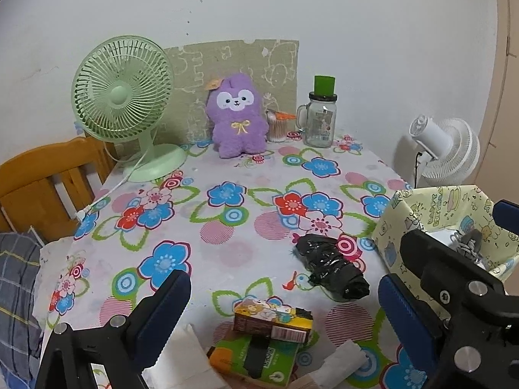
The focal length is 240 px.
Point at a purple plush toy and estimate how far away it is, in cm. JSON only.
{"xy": [235, 105], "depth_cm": 51.8}
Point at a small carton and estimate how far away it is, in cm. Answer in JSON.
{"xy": [258, 360], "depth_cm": 17.8}
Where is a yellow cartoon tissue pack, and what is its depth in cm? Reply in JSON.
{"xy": [271, 318], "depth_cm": 19.9}
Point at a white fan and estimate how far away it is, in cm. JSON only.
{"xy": [449, 158], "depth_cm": 66.2}
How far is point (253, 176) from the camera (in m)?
0.484
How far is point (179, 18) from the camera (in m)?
0.413
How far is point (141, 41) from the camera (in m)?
0.282
